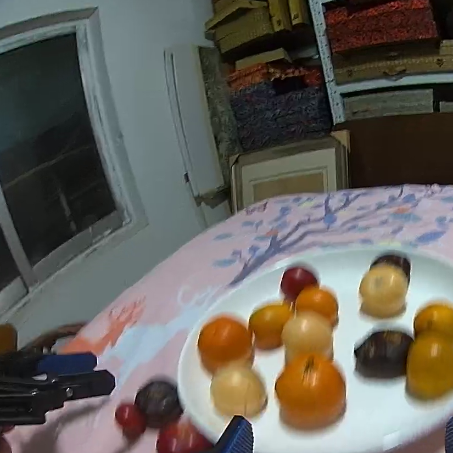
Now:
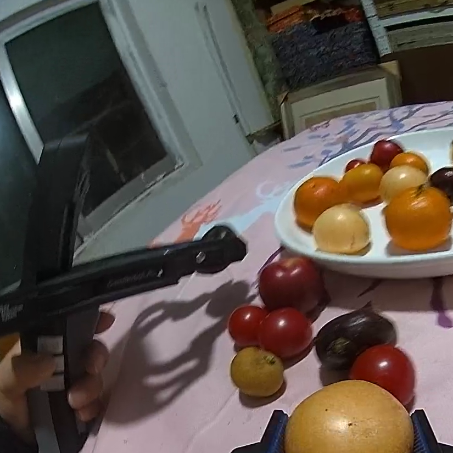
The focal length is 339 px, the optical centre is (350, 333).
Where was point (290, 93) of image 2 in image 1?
[242, 156]
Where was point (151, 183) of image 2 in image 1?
[98, 238]
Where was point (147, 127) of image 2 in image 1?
[100, 177]
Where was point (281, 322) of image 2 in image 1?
out of view
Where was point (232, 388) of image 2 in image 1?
out of view
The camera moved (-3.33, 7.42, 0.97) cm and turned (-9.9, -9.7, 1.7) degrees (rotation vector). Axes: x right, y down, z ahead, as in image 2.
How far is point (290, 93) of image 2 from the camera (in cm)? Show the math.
Same point in image 1: (242, 156)
Lens distortion: too large to triangulate
Depth by eye ≈ 138.7 cm
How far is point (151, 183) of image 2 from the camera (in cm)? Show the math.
Same point in image 1: (98, 238)
Lens distortion: too large to triangulate
Depth by eye ≈ 117.5 cm
